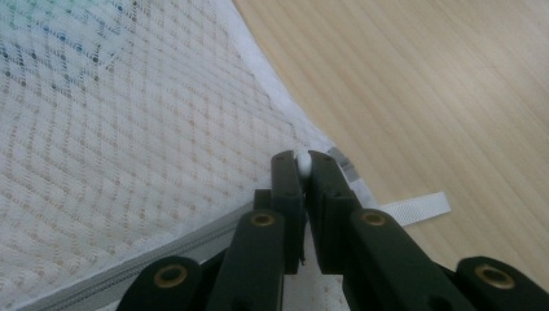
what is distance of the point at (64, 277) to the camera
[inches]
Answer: 3.9
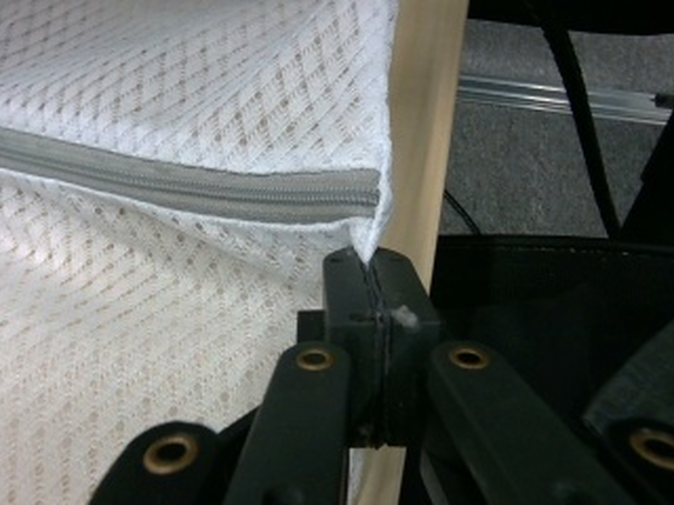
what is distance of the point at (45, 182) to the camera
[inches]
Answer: 5.5
